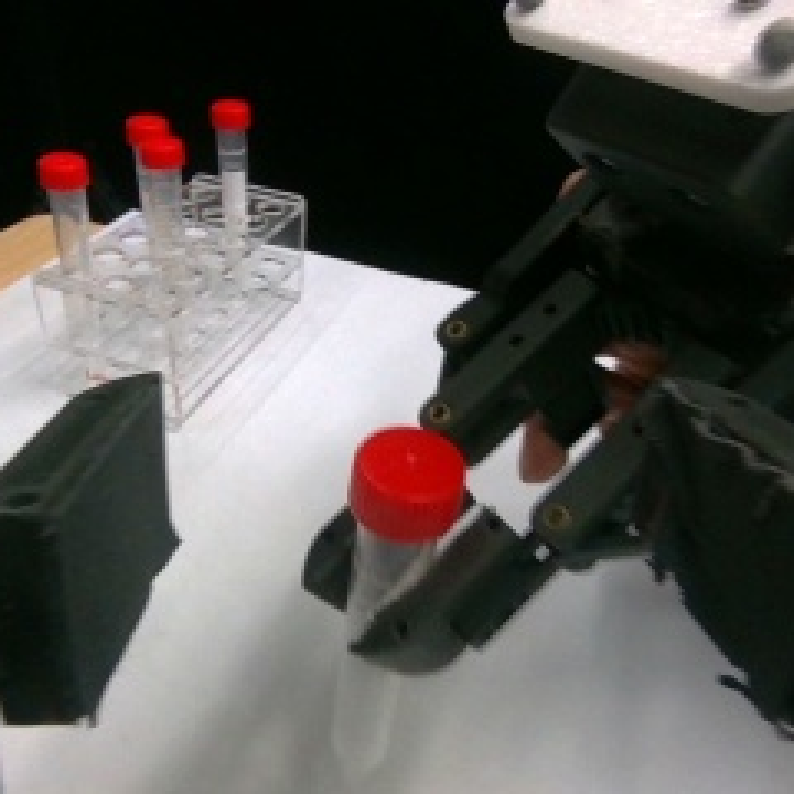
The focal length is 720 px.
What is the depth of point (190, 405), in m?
0.39
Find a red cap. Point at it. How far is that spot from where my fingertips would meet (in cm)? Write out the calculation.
Where the fingertips would meet: pixel (398, 446), depth ≈ 11.4 cm
Red cap: pixel (408, 468), depth ≈ 13.4 cm
Ahead = object depth − fingertip depth = 13.4 − 11.4 = 2.0 cm
Right of the fingertips ≈ 0.4 cm
Down from the fingertips ≈ 0.5 cm
Straight-line distance = √(ahead² + right² + down²) = √(2.0² + 0.4² + 0.5²) = 2.1 cm
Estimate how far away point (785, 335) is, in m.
0.14
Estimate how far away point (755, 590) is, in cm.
7.3
